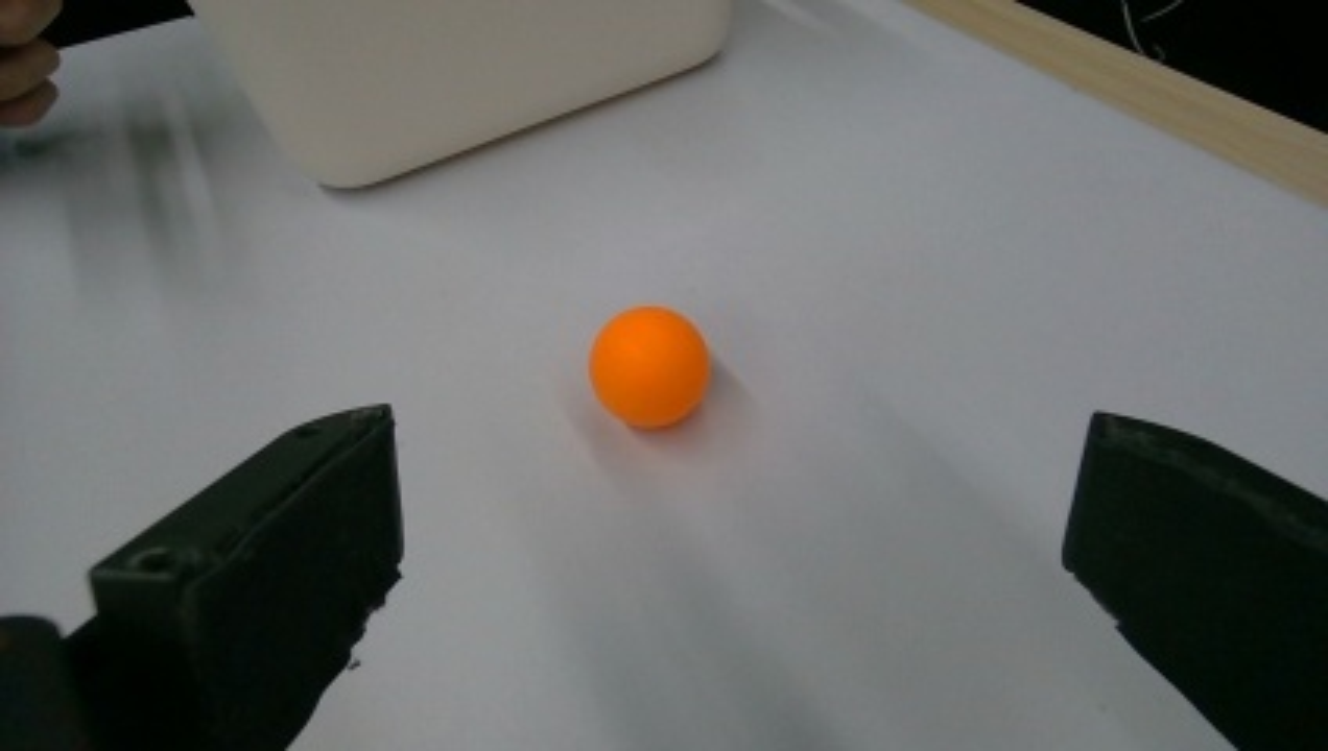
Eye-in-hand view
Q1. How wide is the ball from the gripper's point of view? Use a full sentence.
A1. The real-world width of the ball is close to 3.9 centimeters.

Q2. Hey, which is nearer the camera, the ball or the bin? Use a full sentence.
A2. Of the ball and the bin, the shallower in depth is the ball.

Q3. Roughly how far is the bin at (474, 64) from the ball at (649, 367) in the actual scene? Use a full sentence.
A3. The real-world distance between the bin and the ball is approximately 18.5 centimeters.

